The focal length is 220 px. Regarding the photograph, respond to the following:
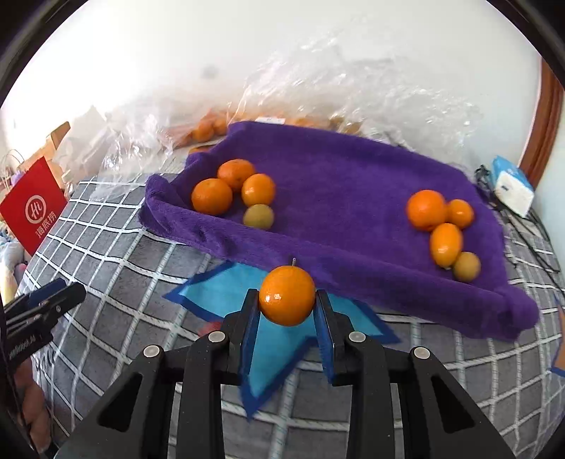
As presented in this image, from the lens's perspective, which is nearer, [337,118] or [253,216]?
[253,216]

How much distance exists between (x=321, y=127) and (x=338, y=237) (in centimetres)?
22.1

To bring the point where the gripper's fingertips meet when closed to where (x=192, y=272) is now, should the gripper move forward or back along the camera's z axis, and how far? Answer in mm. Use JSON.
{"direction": "forward", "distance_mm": 35}

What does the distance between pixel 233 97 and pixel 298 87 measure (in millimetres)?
117

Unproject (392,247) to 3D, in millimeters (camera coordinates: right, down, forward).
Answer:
(93, 6, 176)

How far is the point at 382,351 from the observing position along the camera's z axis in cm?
6.7

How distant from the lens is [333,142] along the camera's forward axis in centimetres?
26.9

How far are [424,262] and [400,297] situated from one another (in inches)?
2.23

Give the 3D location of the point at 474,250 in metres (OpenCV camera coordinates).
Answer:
(0.195, 0.011, 0.165)

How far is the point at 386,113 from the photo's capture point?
0.939ft

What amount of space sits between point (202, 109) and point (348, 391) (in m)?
0.431

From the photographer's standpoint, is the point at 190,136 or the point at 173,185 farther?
the point at 190,136

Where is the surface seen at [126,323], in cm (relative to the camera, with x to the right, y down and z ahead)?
(-12.7, 6.6, 12.9)

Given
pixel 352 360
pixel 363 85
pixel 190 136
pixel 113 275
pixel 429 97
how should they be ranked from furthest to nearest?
pixel 190 136 → pixel 363 85 → pixel 429 97 → pixel 113 275 → pixel 352 360

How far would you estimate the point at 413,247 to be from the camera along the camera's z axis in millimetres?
175

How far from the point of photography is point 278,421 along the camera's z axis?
94 millimetres

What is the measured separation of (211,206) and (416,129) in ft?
1.128

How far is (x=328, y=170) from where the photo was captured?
10.11 inches

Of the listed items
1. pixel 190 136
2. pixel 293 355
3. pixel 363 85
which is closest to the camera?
pixel 293 355

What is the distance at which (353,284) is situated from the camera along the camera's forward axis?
5.50 inches

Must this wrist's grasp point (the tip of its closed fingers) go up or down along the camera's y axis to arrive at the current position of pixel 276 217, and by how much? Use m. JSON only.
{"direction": "up", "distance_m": 0.058}

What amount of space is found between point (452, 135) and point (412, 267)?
0.294 meters

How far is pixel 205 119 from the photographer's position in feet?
1.080

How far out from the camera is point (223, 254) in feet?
0.554

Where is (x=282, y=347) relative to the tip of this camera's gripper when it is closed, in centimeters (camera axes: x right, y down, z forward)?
(-0.4, 3.3, 0.0)

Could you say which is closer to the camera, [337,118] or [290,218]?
[290,218]

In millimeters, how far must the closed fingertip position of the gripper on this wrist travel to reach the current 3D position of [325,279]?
32
